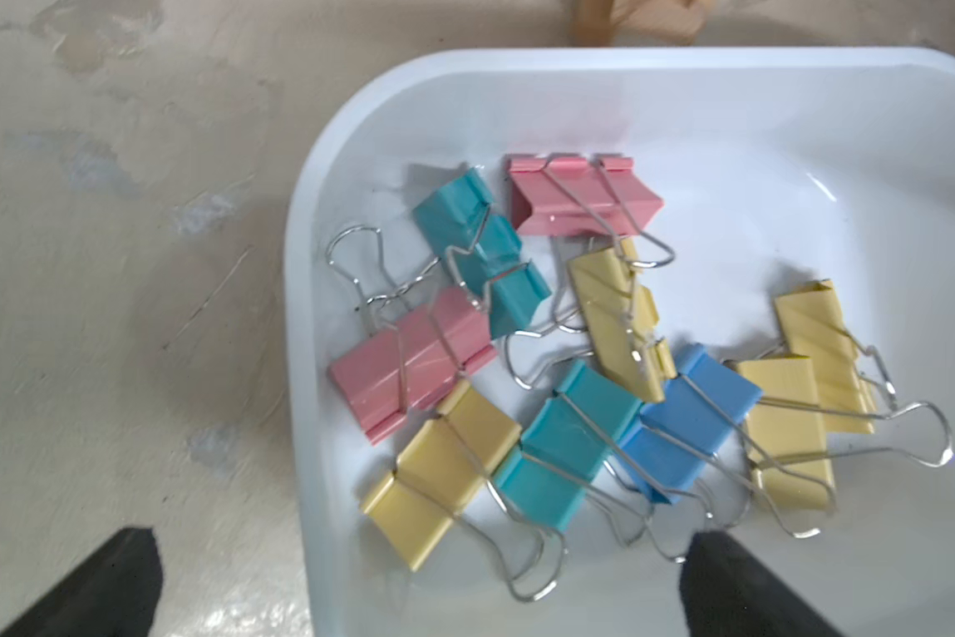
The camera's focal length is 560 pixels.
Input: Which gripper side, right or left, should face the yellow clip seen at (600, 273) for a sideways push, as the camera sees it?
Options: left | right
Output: right
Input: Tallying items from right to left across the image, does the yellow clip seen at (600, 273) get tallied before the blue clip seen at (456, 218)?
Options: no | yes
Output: yes
